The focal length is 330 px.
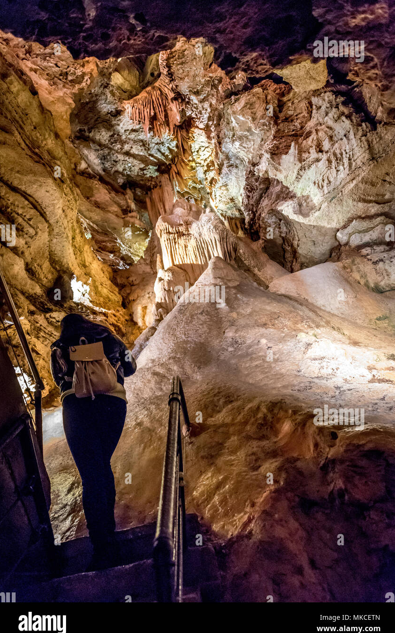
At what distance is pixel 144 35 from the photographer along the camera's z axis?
414cm

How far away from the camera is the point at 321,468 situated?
104 inches

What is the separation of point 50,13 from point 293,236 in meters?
8.07

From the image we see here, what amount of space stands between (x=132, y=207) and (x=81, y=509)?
40.4 feet

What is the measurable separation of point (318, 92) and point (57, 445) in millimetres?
8780

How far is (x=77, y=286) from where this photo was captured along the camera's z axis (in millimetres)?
11832

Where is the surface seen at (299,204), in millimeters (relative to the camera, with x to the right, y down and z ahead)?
(2850, -3143, 9152)

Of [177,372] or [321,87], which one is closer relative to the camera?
[177,372]

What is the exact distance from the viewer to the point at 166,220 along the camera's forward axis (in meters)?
10.4

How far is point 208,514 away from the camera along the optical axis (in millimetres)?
2700

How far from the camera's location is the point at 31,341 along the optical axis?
965 centimetres

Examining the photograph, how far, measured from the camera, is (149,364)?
6281 mm

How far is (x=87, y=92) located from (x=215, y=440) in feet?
35.8

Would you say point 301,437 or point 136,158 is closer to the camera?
point 301,437

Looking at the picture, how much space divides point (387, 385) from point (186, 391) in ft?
9.22

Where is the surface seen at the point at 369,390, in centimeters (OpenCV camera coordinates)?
(213, 91, 404)

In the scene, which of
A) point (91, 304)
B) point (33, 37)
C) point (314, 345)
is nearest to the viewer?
point (33, 37)

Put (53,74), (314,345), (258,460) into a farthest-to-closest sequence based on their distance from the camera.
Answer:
(53,74)
(314,345)
(258,460)

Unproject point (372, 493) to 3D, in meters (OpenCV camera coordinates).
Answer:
(1.21, 1.23, 2.27)

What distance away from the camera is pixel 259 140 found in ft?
29.3

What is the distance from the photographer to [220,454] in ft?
11.2

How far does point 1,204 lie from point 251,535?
9.61 m

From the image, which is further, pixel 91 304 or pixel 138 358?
pixel 91 304
